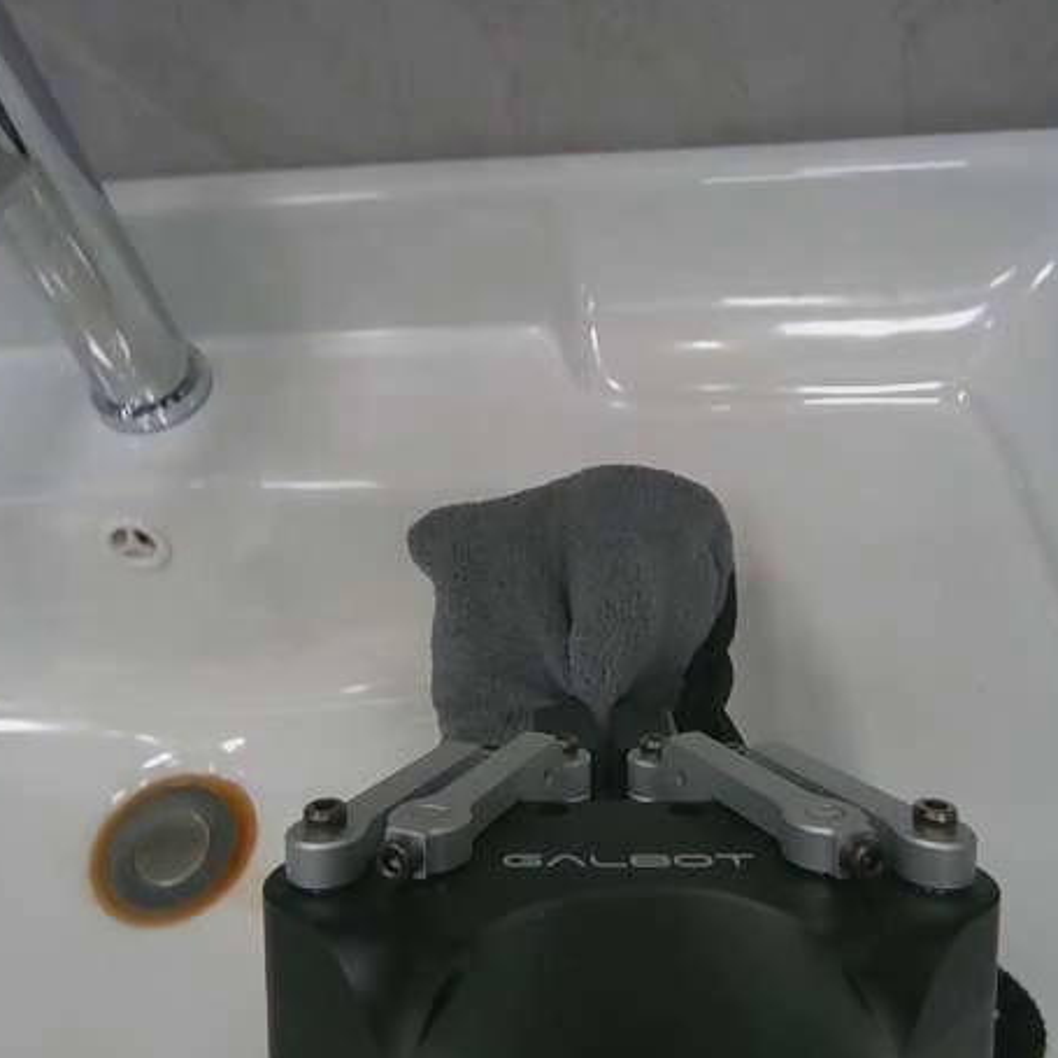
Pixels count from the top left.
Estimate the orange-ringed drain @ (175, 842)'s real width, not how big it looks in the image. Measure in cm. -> 7.1cm
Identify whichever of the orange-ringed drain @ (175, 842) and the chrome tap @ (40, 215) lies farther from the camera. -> the orange-ringed drain
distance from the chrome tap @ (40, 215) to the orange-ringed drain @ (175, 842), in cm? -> 26.5cm
